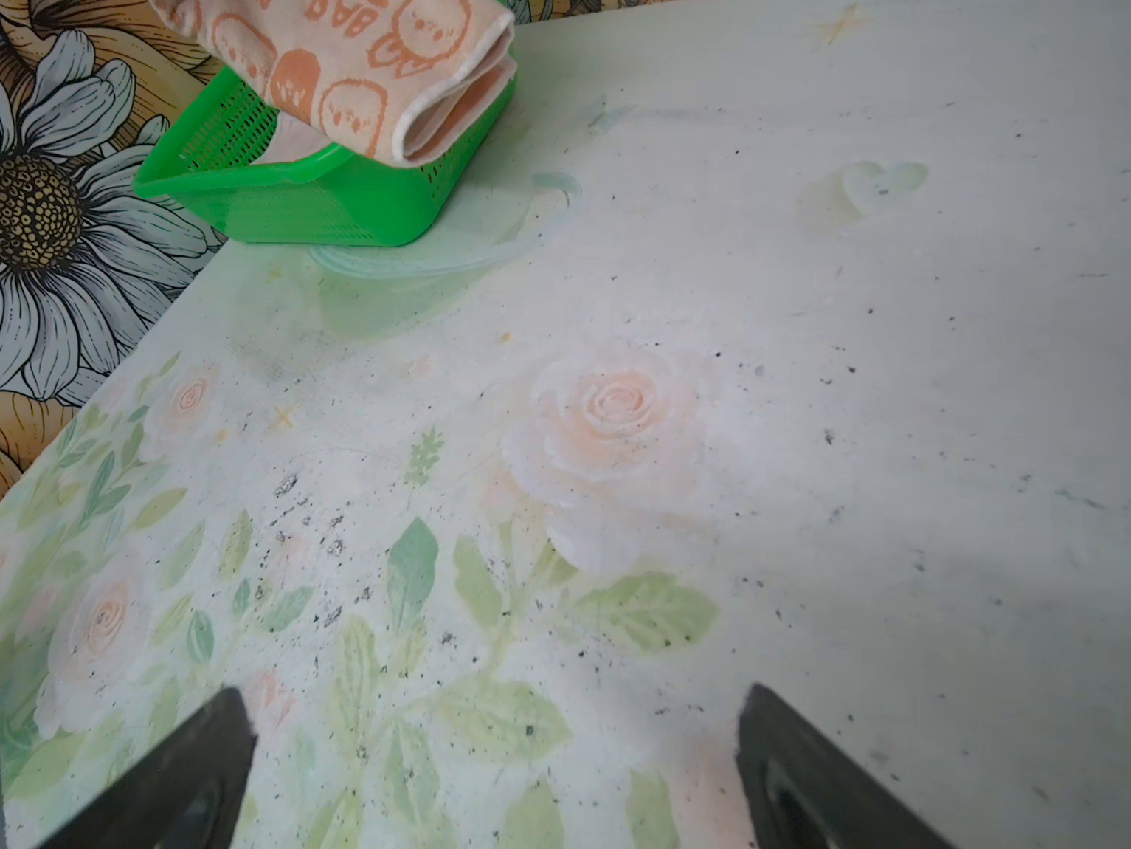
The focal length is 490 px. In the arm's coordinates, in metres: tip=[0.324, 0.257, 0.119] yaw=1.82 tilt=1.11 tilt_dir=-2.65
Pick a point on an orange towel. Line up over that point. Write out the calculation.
Orange towel: at (370, 47)
Where the gripper would land: (623, 746)
Gap right in the picture ≈ -0.069 m
Gap up in the picture ≈ 0.329 m
Picture right, in the arm's axes = (cos(yaw), sin(yaw)) = (cos(1.82), sin(1.82)) = (-0.247, 0.969)
Picture up, in the arm's axes = (-sin(yaw), cos(yaw)) = (-0.969, -0.247)
Move = gap right × picture right + gap up × picture up = -0.069 × (-0.247, 0.969) + 0.329 × (-0.969, -0.247) = (-0.302, -0.148) m
Goal = tip + move = (0.324, 0.257) + (-0.302, -0.148) = (0.022, 0.109) m
Length of the move = √((-0.302)² + (-0.148)²) = 0.336 m
Lined up before the move (within 0.02 m)? 0.336 ≥ 0.02, so no
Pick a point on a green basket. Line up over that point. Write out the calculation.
Green basket: at (336, 198)
Where the gripper would land: (623, 746)
Gap right in the picture ≈ -0.135 m
Gap up in the picture ≈ 0.308 m
Picture right, in the arm's axes = (cos(yaw), sin(yaw)) = (cos(1.82), sin(1.82)) = (-0.247, 0.969)
Picture up, in the arm's axes = (-sin(yaw), cos(yaw)) = (-0.969, -0.247)
Move = gap right × picture right + gap up × picture up = -0.135 × (-0.247, 0.969) + 0.308 × (-0.969, -0.247) = (-0.265, -0.207) m
Goal = tip + move = (0.324, 0.257) + (-0.265, -0.207) = (0.059, 0.050) m
Length of the move = √((-0.265)² + (-0.207)²) = 0.336 m
Lined up before the move (within 0.02 m)? 0.336 ≥ 0.02, so no
